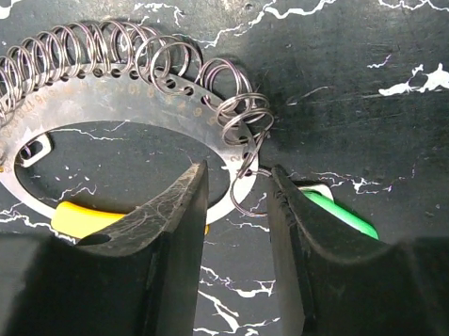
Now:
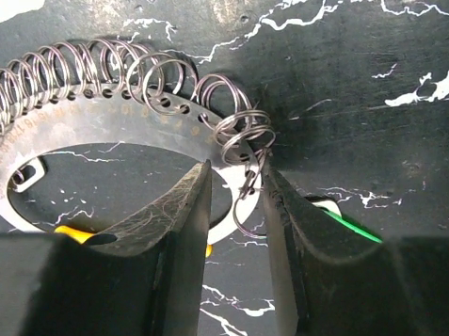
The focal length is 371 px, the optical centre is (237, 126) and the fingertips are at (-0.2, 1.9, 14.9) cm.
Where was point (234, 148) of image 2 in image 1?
[234, 130]
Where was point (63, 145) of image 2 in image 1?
[71, 122]
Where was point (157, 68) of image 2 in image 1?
[164, 50]
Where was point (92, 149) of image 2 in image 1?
[98, 127]
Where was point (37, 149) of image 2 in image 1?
[45, 125]
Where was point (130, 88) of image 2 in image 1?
[138, 69]
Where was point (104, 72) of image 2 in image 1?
[113, 52]
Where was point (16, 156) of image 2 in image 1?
[25, 131]
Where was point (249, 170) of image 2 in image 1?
[247, 152]
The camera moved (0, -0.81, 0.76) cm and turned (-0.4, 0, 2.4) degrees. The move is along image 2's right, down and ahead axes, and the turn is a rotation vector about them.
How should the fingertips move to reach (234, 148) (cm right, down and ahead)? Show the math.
Same point in image 1: (234, 130)
Lens distortion: small
Without the rotation = (234, 130) rotated by (0.4, 0, -2.4) degrees = (234, 128)
Shift in y = 128 - 148 = -20 px
Pixels from centre = 128 - 126 = 2 px
Depth = (focal length * move down - pixels from centre * move ahead) / shift = (371 * (-0.81) - 2 * 0.76) / (-20) = (-300.51 - 1.52) / (-20) = -302.03 / (-20) = 15.1 cm
Right of the camera = (x - centre x) * depth / focal length = (234 - 237) * 15.1 / 371 = -0.1 cm
Down from the camera = (y - centre y) * depth / focal length = (148 - 126) * 15.1 / 371 = 0.9 cm
Offset = (right, down, depth) - fingertips = (-0.1, 0.9, 15.1) - (-0.2, 1.9, 14.9) = (0.1, -1.0, 0.2) cm
Would closing now pinch that exact spot? maybe
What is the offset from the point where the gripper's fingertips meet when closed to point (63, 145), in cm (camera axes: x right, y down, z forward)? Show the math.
Same point in image 1: (71, 122)
Lens distortion: small
Without the rotation = (71, 122) rotated by (0.4, 0, -2.4) degrees = (71, 126)
Shift in y = 126 - 145 = -19 px
Pixels from centre = 126 - 126 = 0 px
Depth = (focal length * move down - pixels from centre * move ahead) / shift = (371 * (-0.81) - 0 * 0.76) / (-19) = (-300.51 - 0) / (-19) = -300.51 / (-19) = 15.8 cm
Right of the camera = (x - centre x) * depth / focal length = (63 - 237) * 15.8 / 371 = -7.4 cm
Down from the camera = (y - centre y) * depth / focal length = (145 - 126) * 15.8 / 371 = 0.8 cm
Offset = (right, down, depth) - fingertips = (-7.4, 0.8, 15.8) - (-0.2, 1.9, 14.9) = (-7.2, -1.1, 0.9) cm
Would closing now pinch that exact spot? no
